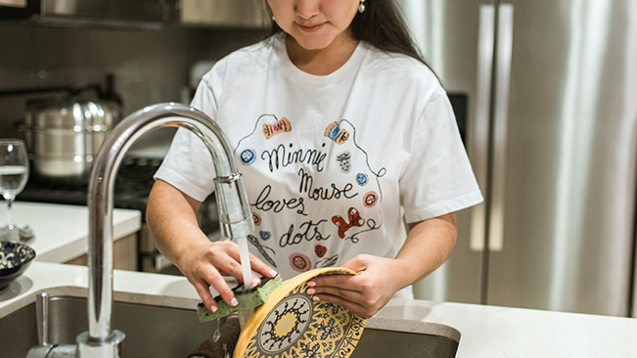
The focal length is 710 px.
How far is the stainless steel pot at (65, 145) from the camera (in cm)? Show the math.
Edge pixels: (23, 122), (119, 121)
Actual size ≈ 27.0 cm
Apparent size = √((119 − 23)² + (122 − 121)²) = 96 px
Depth = focal length × actual size / apparent size = 710 × 27.0 / 96 = 199.7 cm
